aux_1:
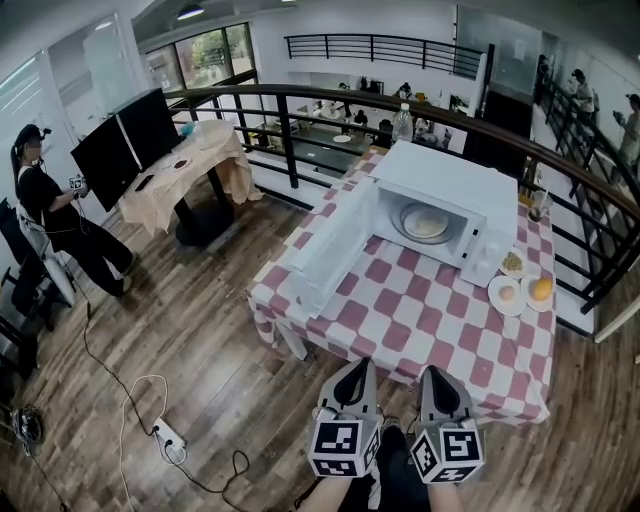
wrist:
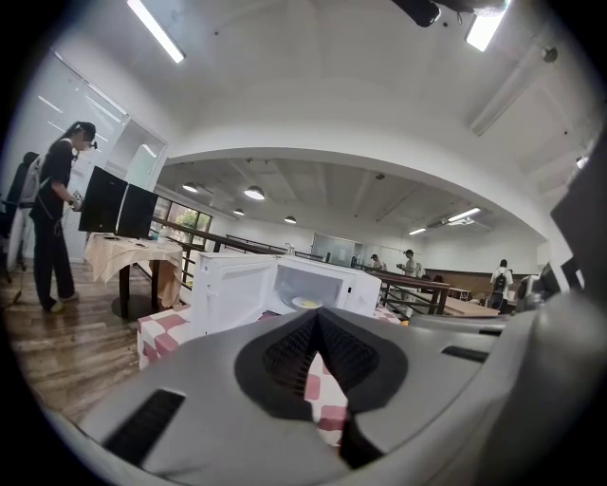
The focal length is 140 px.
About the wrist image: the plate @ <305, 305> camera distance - 0.60m.
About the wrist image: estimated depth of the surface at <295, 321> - 0.08m.
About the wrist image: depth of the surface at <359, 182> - 3.18m.
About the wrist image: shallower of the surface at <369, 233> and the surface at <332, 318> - The surface at <332, 318>.
